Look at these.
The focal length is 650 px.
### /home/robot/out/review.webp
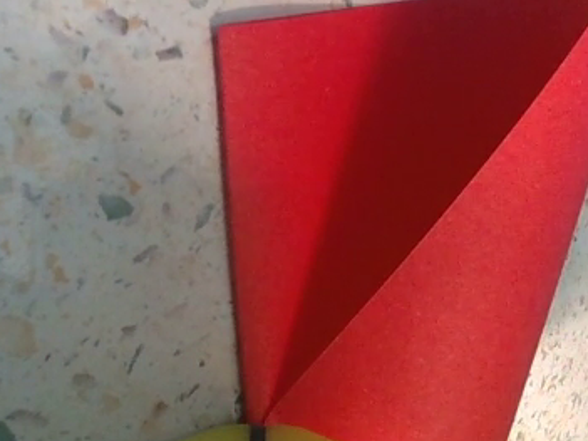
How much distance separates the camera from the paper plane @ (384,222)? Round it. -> 10 cm
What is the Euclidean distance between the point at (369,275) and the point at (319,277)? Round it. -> 1 cm
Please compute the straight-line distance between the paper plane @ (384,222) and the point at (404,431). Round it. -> 4 cm
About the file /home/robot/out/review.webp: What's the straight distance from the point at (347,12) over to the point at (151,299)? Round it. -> 4 cm
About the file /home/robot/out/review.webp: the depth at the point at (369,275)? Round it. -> 10 cm
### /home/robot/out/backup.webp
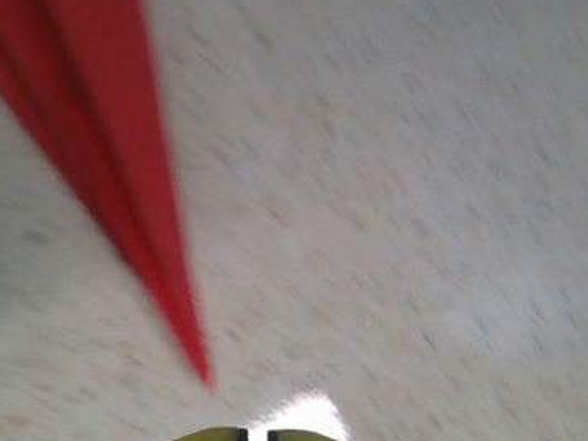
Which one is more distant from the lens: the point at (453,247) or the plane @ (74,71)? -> the point at (453,247)
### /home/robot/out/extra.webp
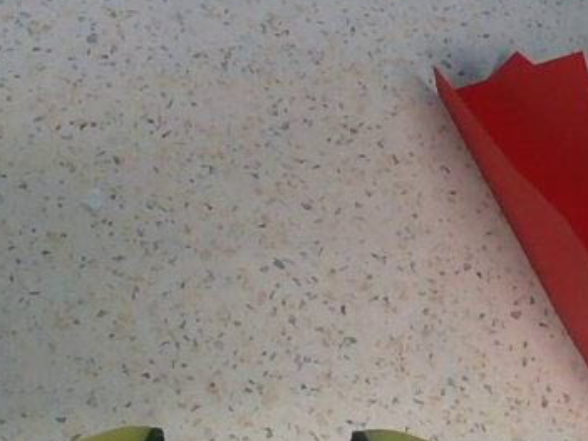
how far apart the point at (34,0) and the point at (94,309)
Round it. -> 13 cm
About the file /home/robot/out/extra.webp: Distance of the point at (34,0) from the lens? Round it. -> 26 cm
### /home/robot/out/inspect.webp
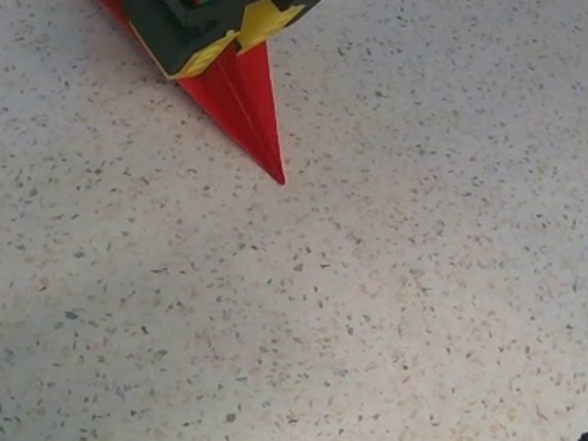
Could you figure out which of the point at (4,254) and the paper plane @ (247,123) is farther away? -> the paper plane @ (247,123)
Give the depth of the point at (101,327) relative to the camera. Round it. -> 25 cm
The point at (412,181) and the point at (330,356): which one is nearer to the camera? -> the point at (330,356)
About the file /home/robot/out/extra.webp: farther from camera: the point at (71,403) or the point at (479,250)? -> the point at (479,250)
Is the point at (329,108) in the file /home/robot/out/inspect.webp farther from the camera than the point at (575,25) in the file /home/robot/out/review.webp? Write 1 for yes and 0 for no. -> 1
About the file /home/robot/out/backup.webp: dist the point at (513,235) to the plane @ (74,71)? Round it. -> 18 cm
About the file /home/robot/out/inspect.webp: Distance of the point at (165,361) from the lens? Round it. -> 25 cm
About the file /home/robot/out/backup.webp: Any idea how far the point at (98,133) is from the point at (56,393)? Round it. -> 8 cm
